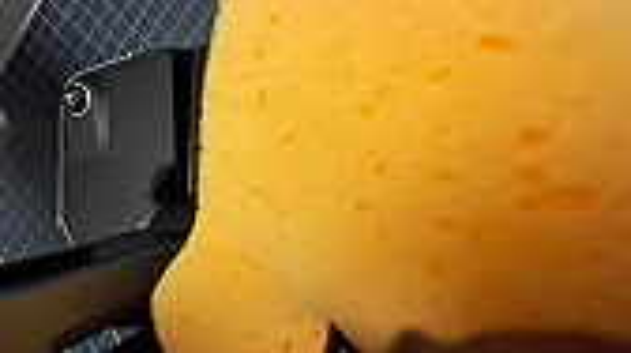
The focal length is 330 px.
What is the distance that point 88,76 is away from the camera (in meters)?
0.523

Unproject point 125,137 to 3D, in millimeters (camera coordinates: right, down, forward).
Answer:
(-277, -65, 501)

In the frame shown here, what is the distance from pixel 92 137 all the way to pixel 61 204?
12.6 cm

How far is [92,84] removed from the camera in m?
0.521

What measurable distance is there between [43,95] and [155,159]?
28.27 inches

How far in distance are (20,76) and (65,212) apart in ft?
2.214

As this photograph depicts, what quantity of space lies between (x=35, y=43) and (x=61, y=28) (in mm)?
95

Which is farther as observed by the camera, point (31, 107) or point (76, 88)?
point (31, 107)

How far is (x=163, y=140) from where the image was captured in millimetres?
481

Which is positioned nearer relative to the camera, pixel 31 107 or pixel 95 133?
pixel 95 133

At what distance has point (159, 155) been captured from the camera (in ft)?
1.576

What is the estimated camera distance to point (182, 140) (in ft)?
1.627

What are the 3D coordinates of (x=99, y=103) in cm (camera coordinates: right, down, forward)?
(-33.0, -12.2, 52.0)

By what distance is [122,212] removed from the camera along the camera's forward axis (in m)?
0.500

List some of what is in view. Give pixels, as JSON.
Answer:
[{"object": "orange sponge", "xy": [422, 170]}]

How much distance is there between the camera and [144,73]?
49.8 cm

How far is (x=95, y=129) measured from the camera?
1.707ft
